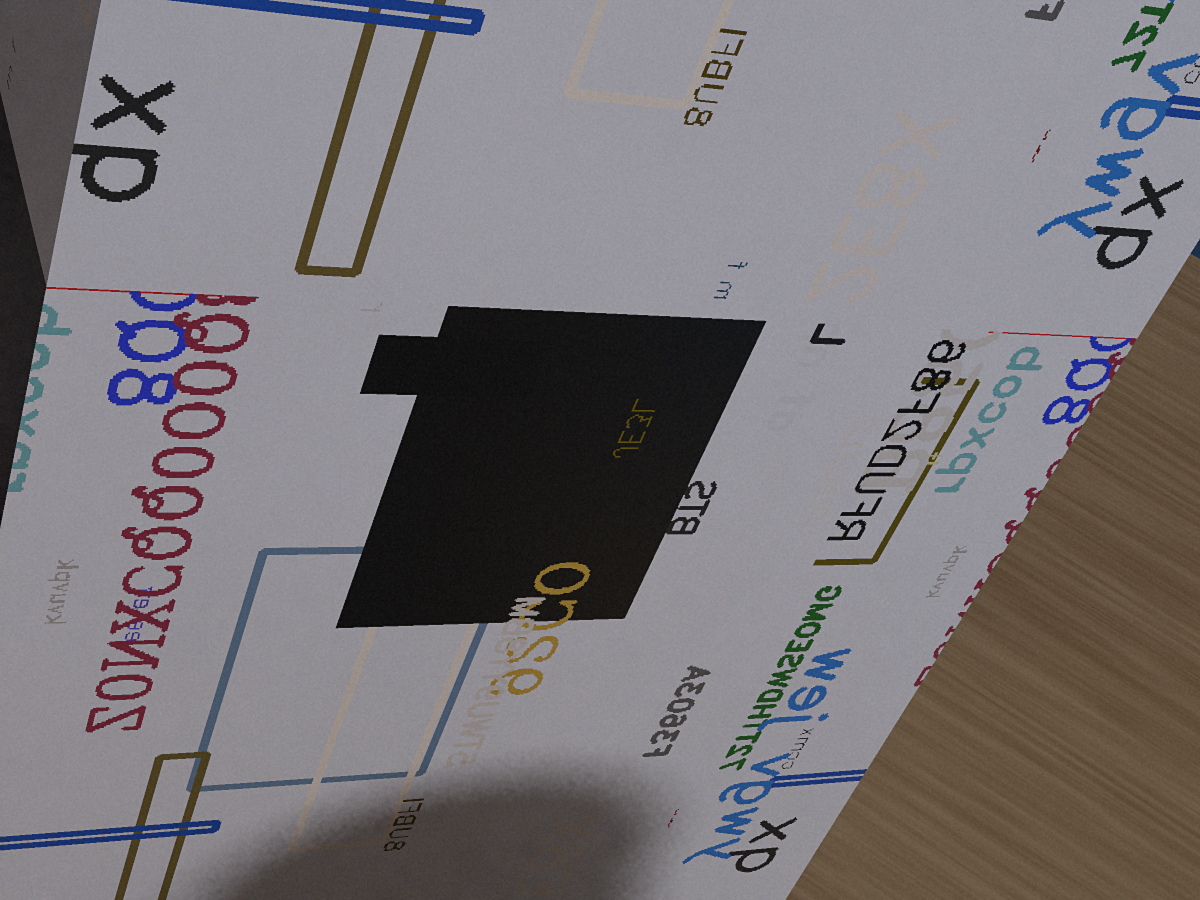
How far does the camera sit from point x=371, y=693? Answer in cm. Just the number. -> 27
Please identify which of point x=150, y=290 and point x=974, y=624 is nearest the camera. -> point x=150, y=290
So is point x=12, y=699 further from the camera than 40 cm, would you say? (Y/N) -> N
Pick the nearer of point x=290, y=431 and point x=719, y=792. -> point x=290, y=431
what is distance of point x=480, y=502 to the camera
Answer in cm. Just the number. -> 25
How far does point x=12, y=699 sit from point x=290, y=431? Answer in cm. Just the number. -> 5
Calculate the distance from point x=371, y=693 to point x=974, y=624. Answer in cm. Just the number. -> 25
